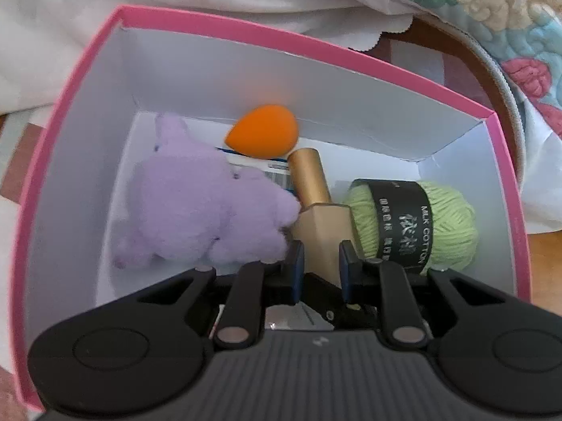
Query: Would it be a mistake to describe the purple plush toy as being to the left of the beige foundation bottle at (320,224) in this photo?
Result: No
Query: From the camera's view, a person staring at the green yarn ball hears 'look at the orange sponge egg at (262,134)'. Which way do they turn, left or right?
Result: Left
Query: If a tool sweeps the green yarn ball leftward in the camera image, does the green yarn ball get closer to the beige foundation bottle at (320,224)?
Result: Yes
